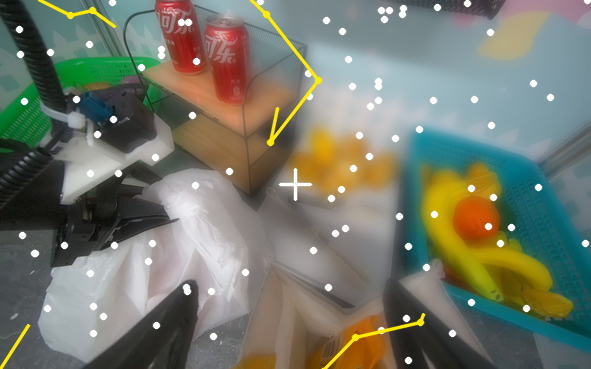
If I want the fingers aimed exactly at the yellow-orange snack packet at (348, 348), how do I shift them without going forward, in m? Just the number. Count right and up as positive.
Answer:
[0.062, -0.157]
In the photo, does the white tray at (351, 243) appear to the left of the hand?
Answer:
No.
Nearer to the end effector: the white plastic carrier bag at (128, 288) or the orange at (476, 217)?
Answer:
white plastic carrier bag
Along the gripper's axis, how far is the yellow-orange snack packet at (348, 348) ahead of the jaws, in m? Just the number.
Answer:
0.054
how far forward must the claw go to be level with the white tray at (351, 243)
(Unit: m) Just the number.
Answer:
0.242
